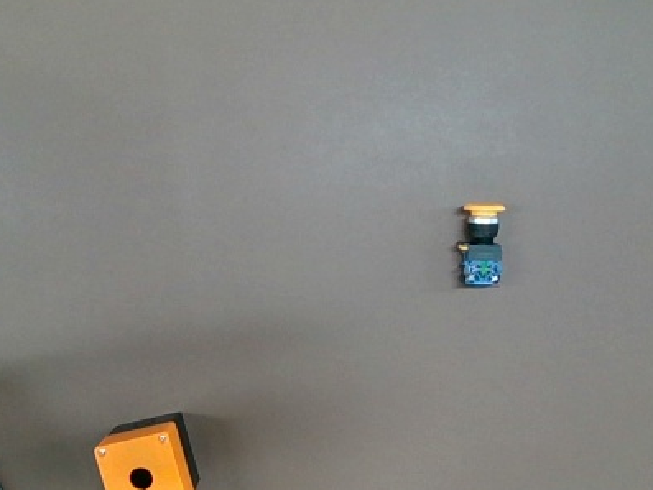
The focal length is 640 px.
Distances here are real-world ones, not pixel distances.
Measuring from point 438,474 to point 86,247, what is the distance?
0.423m

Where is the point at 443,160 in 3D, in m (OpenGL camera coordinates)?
(0.112, 0.080, -0.623)

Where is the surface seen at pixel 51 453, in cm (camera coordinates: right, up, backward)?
(-28.2, -21.4, -63.3)

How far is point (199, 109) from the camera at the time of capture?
2.030 ft

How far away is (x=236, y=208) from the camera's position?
2.049 feet

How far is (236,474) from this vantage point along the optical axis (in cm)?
63.7

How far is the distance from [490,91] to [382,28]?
118 millimetres

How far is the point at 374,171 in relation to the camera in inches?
24.54

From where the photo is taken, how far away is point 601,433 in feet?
2.097

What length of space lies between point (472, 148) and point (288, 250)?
20.3 centimetres

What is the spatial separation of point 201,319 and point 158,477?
155 millimetres

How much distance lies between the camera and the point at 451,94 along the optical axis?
61.9 centimetres

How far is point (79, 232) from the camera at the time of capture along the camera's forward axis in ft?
2.048

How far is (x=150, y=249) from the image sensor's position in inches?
24.64

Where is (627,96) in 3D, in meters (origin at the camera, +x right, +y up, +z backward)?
(0.287, 0.141, -0.620)

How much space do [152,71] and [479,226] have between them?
34.2cm

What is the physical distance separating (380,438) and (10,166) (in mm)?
453

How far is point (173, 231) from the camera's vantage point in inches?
24.61
